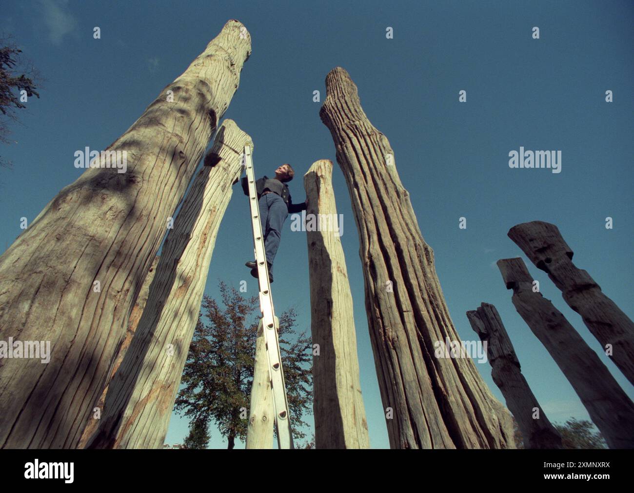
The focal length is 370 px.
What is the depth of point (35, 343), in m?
1.961
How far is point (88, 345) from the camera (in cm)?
213.4
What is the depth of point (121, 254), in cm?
236.2
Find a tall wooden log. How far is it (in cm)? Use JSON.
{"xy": [405, 298], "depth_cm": 343.3}
